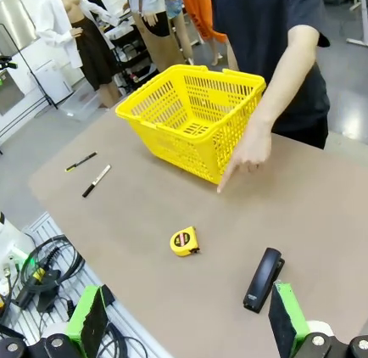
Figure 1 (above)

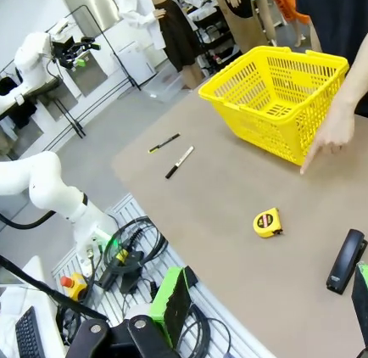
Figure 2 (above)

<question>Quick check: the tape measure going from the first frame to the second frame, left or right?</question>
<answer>Right.</answer>
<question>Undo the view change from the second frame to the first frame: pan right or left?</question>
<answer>Left.</answer>
